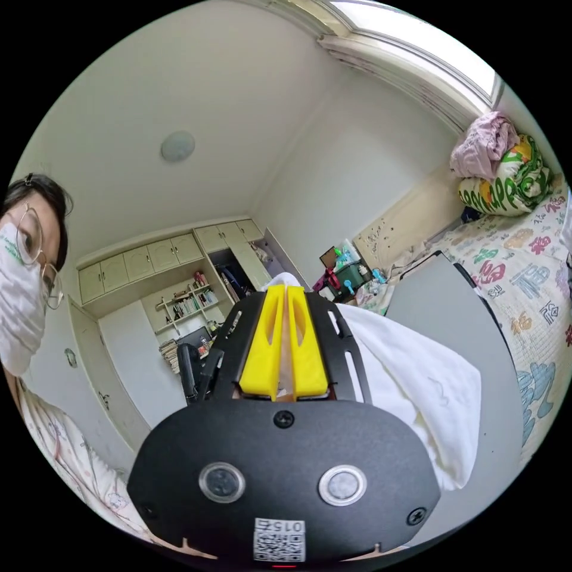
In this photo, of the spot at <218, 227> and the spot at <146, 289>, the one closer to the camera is the spot at <146, 289>.
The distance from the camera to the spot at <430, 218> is nine feet.
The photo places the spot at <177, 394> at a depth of twelve feet.
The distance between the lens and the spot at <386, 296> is seven feet.
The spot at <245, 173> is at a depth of fourteen feet.
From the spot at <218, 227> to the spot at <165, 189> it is eight feet.
